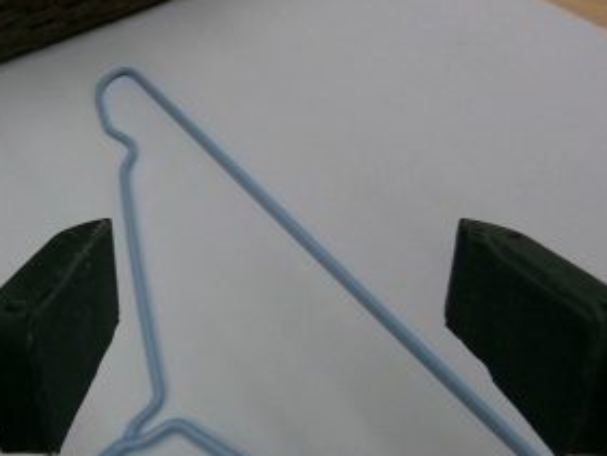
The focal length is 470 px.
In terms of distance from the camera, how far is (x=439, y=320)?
0.22 m

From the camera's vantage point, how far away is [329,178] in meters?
0.26

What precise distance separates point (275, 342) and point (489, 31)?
28.4 cm

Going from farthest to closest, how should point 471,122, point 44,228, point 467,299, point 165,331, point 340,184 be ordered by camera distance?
1. point 471,122
2. point 340,184
3. point 44,228
4. point 165,331
5. point 467,299

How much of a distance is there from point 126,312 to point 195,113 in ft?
0.43

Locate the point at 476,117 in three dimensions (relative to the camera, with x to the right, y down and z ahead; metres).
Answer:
(0.104, -0.067, 0.301)

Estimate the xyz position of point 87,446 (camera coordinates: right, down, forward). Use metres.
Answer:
(-0.083, 0.084, 0.172)

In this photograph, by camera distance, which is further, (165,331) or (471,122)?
(471,122)

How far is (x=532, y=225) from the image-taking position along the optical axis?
25.7 centimetres

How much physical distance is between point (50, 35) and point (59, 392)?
0.987 ft

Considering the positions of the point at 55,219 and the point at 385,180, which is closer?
the point at 55,219

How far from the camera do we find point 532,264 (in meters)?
0.08

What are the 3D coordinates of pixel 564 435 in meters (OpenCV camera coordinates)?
(0.039, 0.031, 0.077)

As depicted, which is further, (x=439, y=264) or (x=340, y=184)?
(x=340, y=184)

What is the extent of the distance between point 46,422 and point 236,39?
305 millimetres

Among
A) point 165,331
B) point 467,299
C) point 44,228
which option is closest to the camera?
point 467,299

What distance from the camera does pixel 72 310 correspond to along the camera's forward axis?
73 mm

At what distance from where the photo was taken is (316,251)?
0.764ft

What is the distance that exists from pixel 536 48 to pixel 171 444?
34.2cm

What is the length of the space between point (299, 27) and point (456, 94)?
120 mm

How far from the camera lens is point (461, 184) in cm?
26.8

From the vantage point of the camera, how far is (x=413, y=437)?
0.624 feet

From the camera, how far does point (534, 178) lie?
276mm
